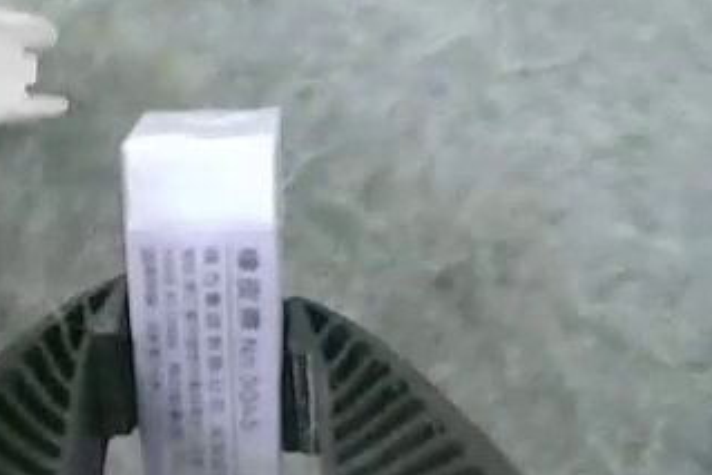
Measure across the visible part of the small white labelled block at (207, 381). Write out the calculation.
Real size ≈ 1.7 cm
Edge pixels: (137, 383), (280, 380)
Size in the image = √((280 − 137)² + (383 − 380)²) = 143 px
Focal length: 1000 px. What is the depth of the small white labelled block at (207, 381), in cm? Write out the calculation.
Depth = focal length × real size ÷ size in the image = 1000 × 1.7 ÷ 143 = 11.9 cm
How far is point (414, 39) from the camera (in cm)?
27.1
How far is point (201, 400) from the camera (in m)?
0.117
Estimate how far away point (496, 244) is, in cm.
24.3
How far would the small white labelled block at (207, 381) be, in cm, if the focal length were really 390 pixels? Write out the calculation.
Depth = focal length × real size ÷ size in the image = 390 × 1.7 ÷ 143 = 4.6 cm
